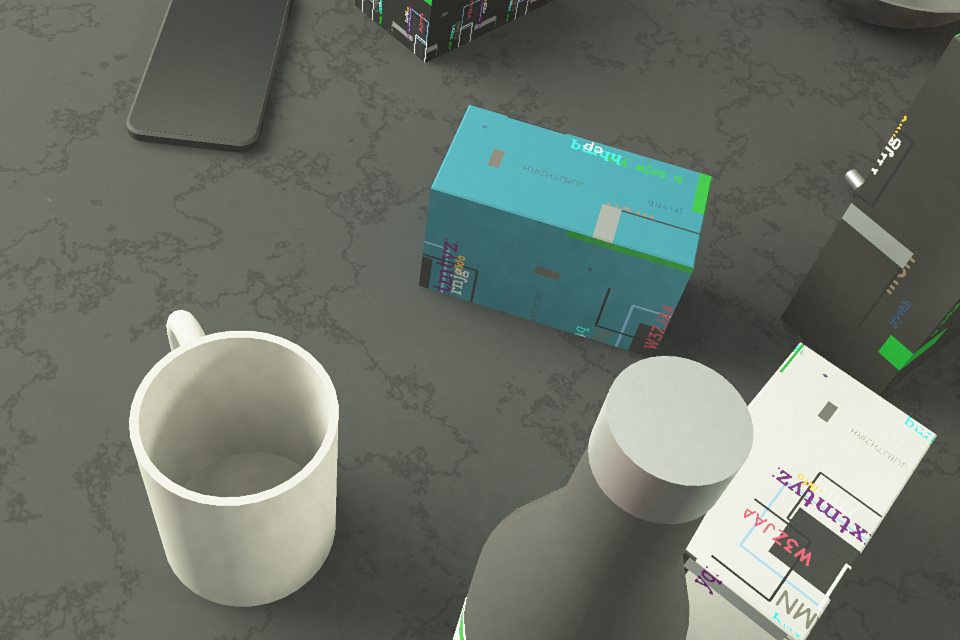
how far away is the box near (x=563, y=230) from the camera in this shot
0.445 m

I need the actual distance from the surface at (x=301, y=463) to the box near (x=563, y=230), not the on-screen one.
0.155 m

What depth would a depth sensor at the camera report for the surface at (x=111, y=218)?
0.506 m

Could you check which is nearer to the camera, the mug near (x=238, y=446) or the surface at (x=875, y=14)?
the mug near (x=238, y=446)

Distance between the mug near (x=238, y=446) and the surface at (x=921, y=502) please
0.316 m

